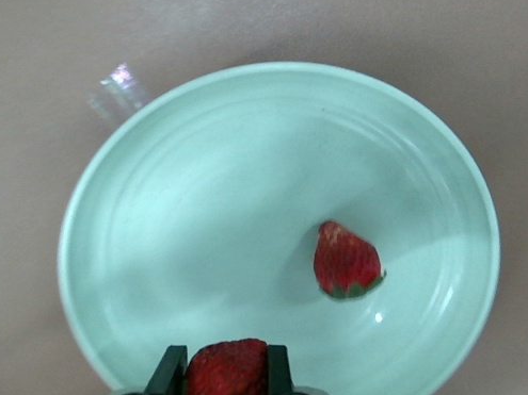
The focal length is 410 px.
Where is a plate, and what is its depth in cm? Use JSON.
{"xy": [196, 211], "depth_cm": 19.6}
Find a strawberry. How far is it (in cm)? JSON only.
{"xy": [227, 379], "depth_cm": 14.2}
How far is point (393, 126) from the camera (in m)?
0.172
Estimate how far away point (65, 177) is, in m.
0.195
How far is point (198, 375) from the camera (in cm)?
14.5
